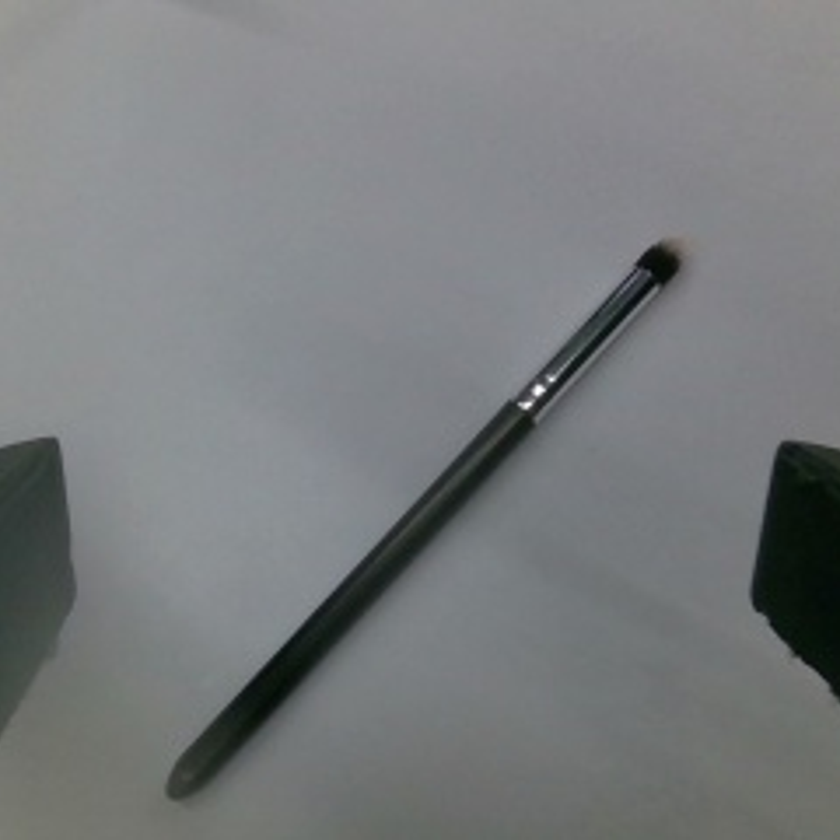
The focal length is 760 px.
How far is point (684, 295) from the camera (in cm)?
16.1
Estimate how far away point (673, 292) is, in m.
0.162
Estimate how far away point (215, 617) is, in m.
0.158
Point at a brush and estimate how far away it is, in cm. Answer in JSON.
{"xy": [425, 523], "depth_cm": 15.5}
